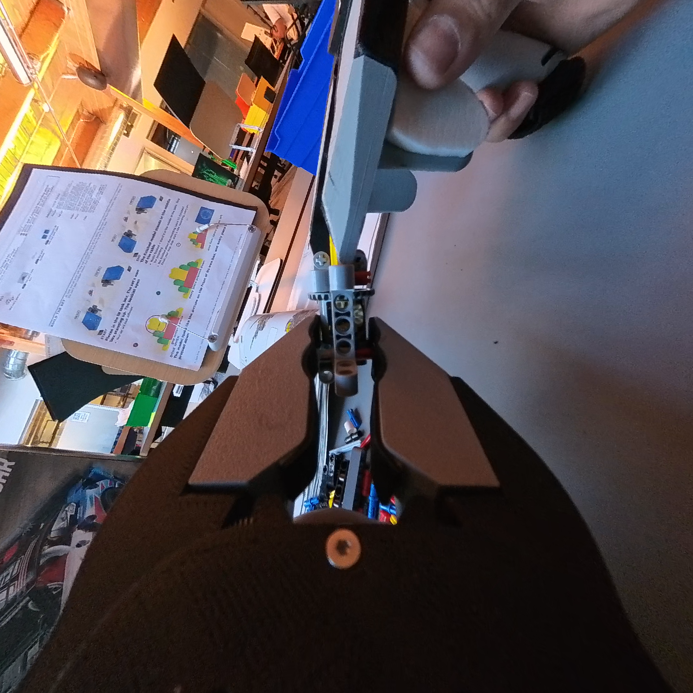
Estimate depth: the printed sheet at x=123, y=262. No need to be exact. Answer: Approximately 46 cm
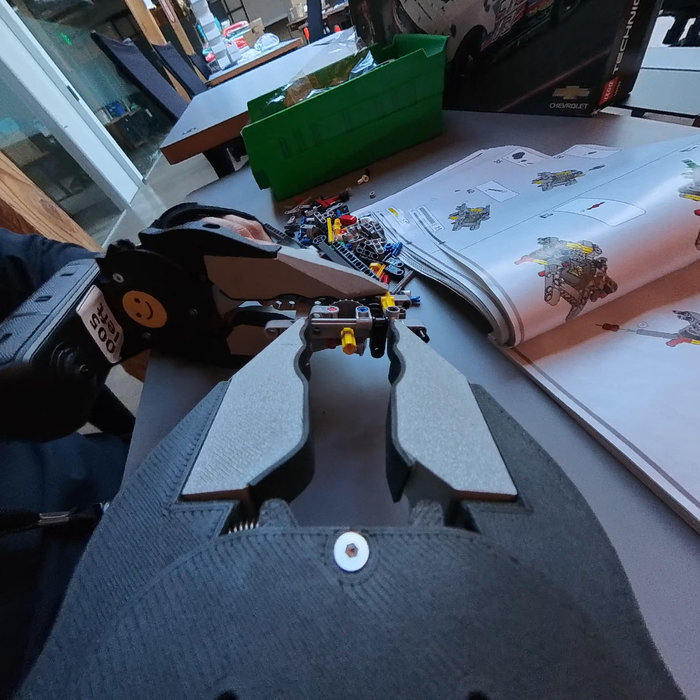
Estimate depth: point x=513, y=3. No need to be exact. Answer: Approximately 35 cm
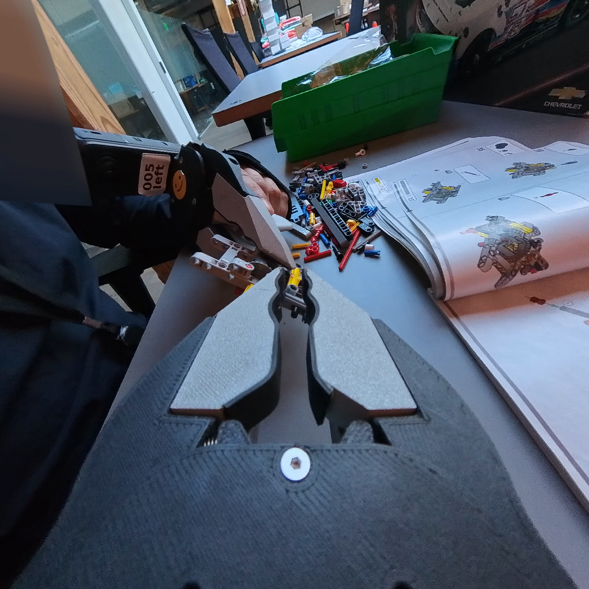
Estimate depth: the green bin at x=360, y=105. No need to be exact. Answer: Approximately 41 cm
